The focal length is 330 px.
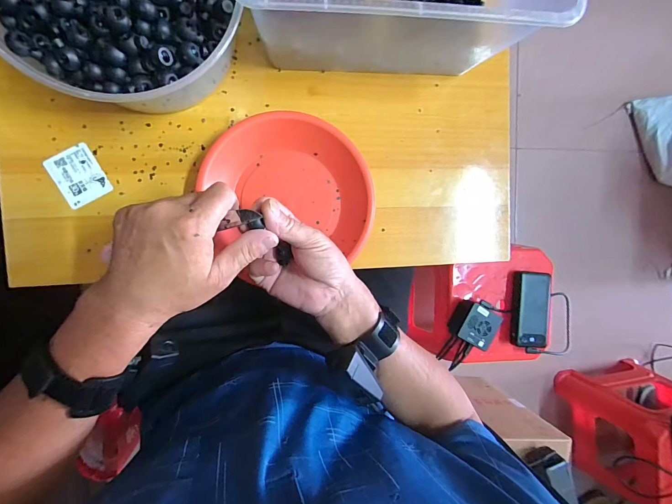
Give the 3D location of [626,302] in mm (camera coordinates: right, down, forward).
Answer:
(898, 158, 1038)

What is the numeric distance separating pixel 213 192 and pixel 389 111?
25.3cm

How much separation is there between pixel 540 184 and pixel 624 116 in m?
0.30

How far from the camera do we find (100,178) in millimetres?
365

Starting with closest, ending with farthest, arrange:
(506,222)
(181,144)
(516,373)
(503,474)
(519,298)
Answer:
(503,474) < (181,144) < (506,222) < (519,298) < (516,373)

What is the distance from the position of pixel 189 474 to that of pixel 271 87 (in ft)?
1.30

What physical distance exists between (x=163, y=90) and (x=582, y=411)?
46.90 inches

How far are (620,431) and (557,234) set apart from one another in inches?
24.99

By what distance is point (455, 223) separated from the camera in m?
0.44

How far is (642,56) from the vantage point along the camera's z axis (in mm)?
912

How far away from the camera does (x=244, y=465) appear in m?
0.26

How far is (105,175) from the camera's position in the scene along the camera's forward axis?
14.40 inches

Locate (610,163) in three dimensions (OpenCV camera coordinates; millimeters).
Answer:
(800, -258, 984)

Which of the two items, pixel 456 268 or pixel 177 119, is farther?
pixel 456 268

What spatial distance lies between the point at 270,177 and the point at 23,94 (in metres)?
0.27

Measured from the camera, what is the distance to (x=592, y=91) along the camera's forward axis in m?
0.98

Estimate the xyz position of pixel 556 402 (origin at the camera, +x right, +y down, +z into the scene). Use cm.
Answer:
(64.5, 43.9, 97.0)

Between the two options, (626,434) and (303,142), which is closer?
(303,142)

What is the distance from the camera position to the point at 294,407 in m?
0.32

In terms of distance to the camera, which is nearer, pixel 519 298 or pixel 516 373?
pixel 519 298

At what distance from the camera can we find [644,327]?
39.56 inches

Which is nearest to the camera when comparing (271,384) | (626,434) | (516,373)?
(271,384)

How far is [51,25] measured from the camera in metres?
0.27
